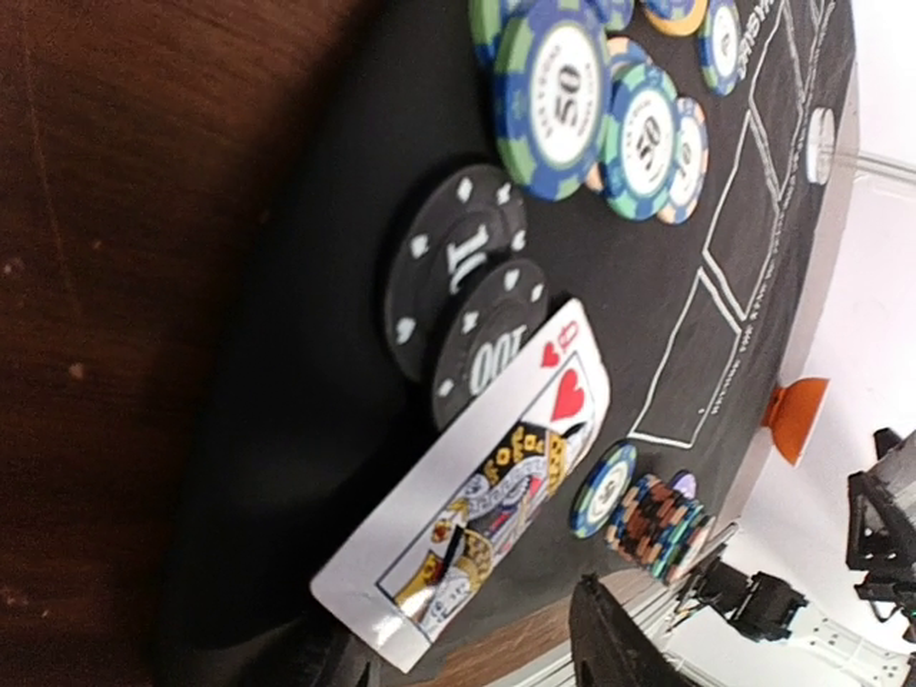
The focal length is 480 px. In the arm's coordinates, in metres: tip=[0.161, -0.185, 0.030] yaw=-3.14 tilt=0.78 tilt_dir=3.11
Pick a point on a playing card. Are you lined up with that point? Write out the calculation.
Playing card: pixel (431, 544)
Where the gripper would land, going straight down: (450, 582)
Error right in the image ≈ -0.003 m
Error up in the image ≈ 0.014 m
Image right, in the arm's axes = (cos(yaw), sin(yaw)) = (cos(-3.14), sin(-3.14)) = (-1.000, -0.002)
Image up, in the arm's axes = (-sin(yaw), cos(yaw)) = (0.002, -1.000)
Move = error right · image right + error up · image up = -0.003 · (-1.000, -0.002) + 0.014 · (0.002, -1.000) = (0.003, -0.014) m
Goal = tip + move = (0.161, -0.185) + (0.003, -0.014) = (0.164, -0.199) m
Length of the move = √(0.003² + (-0.014)²) = 0.014 m
Lined up (within 0.02 m)? 0.014 < 0.02, so yes
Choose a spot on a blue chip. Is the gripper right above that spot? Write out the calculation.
Blue chip: pixel (551, 85)
Where the gripper would land, going straight down: (450, 582)
Error right in the image ≈ 0.026 m
Error up in the image ≈ 0.097 m
Image right, in the arm's axes = (cos(yaw), sin(yaw)) = (cos(-3.14), sin(-3.14)) = (-1.000, -0.002)
Image up, in the arm's axes = (-sin(yaw), cos(yaw)) = (0.002, -1.000)
Move = error right · image right + error up · image up = 0.026 · (-1.000, -0.002) + 0.097 · (0.002, -1.000) = (-0.026, -0.097) m
Goal = tip + move = (0.161, -0.185) + (-0.026, -0.097) = (0.135, -0.282) m
Length of the move = √((-0.026)² + (-0.097)²) = 0.100 m
Lined up (within 0.02 m)? 0.100 ≥ 0.02, so no
